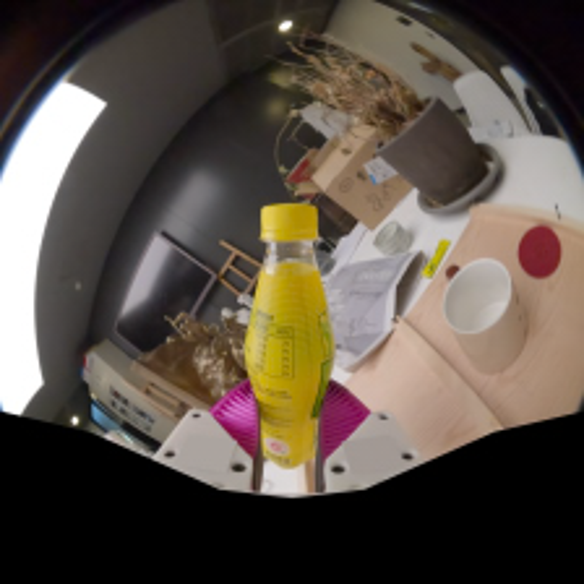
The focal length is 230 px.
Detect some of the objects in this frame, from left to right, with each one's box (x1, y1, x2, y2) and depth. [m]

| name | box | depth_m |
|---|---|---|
| black television | [115, 232, 216, 357] | 2.268 |
| cardboard box | [310, 125, 412, 229] | 0.634 |
| grey plant pot | [378, 99, 488, 206] | 0.293 |
| yellow marker | [422, 240, 451, 279] | 0.355 |

